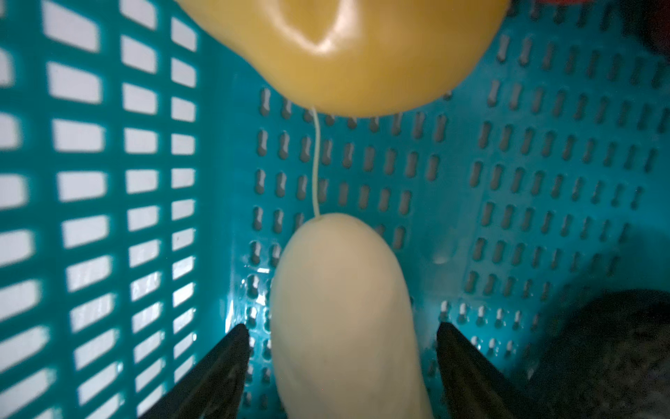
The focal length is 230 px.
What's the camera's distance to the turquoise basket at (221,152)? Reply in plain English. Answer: The turquoise basket at (221,152) sits about 9.5 centimeters away.
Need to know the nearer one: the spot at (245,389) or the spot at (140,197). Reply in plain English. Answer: Should be the spot at (140,197).
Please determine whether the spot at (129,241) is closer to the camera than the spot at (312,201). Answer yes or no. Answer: Yes.
